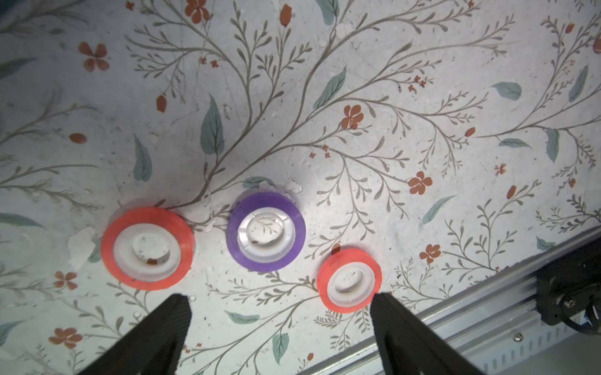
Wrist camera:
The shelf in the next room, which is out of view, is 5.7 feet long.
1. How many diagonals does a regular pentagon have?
Five diagonals
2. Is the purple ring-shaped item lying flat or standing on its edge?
It is lying flat.
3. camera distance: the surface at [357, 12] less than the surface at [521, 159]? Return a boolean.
True
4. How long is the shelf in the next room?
5.7 feet
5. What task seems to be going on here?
The gripper seems to be positioned to pick up or move one of the rolls of tape.
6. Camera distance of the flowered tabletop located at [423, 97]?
Maybe 0.138m.
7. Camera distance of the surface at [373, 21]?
The depth is 0.122m.
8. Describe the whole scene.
Three rolls that look like tape, two red-orange and one purple, lie on a pale surface printed with branches, leaves and small flowers. Two dark gripper fingers show at the bottom edge. A metal rail and a black fitting are at the lower right.
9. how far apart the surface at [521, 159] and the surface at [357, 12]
That's roughly 0.165m.
